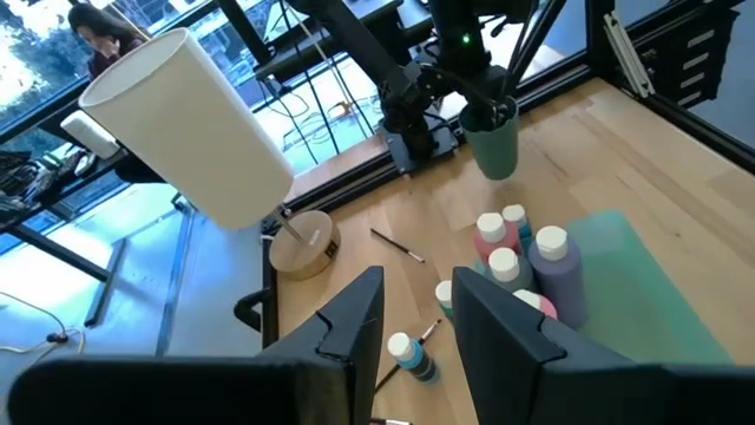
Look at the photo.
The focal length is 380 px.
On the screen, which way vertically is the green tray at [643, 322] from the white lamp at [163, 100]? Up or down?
down

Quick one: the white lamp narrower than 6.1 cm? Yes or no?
no

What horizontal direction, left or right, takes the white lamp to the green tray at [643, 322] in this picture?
right

